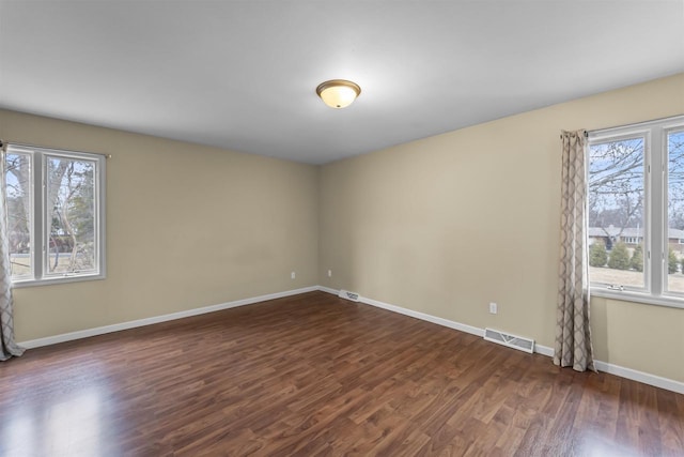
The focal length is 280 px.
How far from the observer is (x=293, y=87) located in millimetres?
2529

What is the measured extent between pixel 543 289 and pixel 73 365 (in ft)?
15.9

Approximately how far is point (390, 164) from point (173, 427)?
4018 millimetres

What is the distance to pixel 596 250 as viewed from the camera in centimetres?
277

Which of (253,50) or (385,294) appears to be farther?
(385,294)

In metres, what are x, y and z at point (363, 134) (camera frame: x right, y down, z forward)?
(0.30, -1.31, 3.86)

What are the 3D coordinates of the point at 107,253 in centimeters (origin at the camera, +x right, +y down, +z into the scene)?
(-298, 31, 354)

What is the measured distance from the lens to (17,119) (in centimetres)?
302

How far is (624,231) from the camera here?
2605 mm

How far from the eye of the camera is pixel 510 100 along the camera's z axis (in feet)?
9.11

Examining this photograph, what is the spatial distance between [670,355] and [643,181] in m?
1.49

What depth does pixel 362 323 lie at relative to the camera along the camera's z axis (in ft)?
12.7

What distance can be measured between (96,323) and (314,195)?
3.90m

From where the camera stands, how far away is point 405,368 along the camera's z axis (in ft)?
8.85

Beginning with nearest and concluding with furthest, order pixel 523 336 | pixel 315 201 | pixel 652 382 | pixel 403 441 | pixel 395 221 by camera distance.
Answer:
pixel 403 441 → pixel 652 382 → pixel 523 336 → pixel 395 221 → pixel 315 201

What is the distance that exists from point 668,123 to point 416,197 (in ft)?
8.11

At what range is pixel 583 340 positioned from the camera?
2615 millimetres

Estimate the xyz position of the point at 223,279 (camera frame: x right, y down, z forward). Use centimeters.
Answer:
(-194, 84, 456)

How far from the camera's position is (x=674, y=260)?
7.76ft

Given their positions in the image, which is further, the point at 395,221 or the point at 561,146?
the point at 395,221

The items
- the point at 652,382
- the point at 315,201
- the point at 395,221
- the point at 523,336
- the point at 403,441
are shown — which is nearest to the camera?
the point at 403,441

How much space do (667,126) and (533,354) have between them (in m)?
2.41

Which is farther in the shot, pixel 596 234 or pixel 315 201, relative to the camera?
pixel 315 201
